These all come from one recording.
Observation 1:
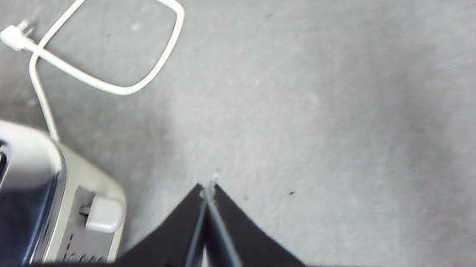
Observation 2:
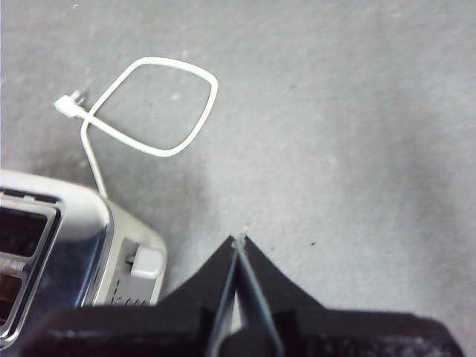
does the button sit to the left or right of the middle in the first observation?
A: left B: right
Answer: A
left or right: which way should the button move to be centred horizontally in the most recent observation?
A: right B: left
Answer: A
